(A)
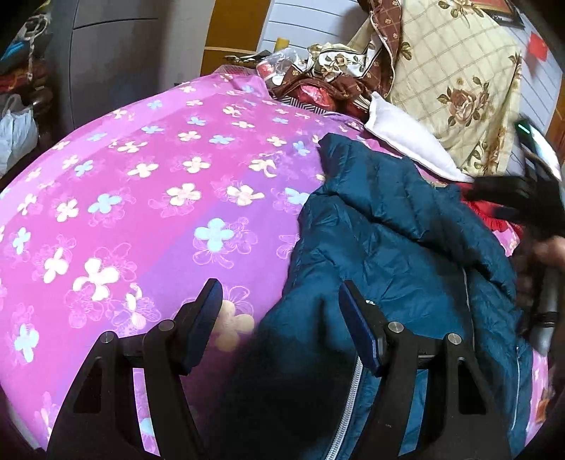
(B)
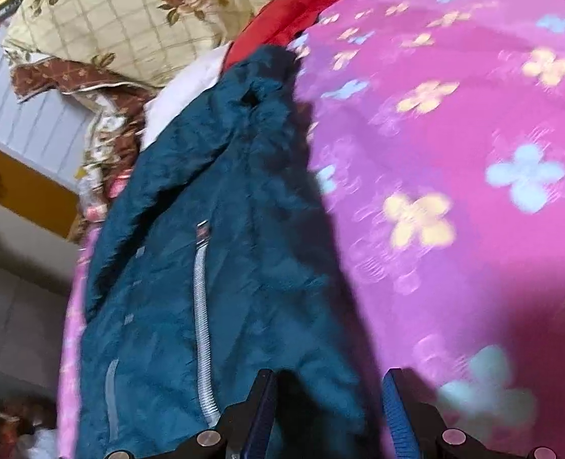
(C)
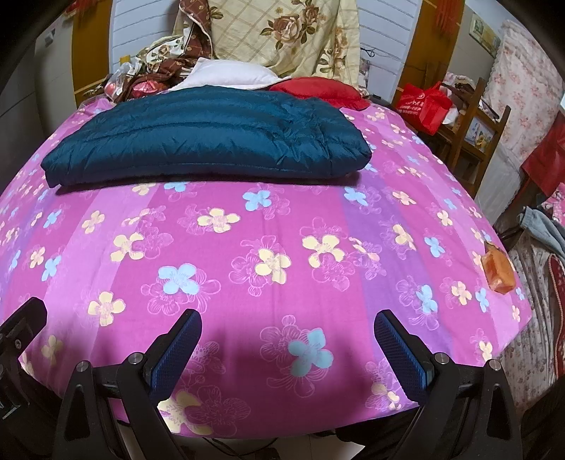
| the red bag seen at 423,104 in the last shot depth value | 80.4 cm |
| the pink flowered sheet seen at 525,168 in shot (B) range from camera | 11.6 cm |
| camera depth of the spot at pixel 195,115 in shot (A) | 38.4 cm |
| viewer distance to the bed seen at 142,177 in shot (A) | 23.3 cm |
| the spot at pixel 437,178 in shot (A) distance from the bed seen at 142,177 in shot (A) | 76.3 cm |
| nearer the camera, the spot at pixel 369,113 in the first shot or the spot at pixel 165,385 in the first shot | the spot at pixel 165,385 in the first shot |
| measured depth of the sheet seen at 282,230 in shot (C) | 23.7 cm |
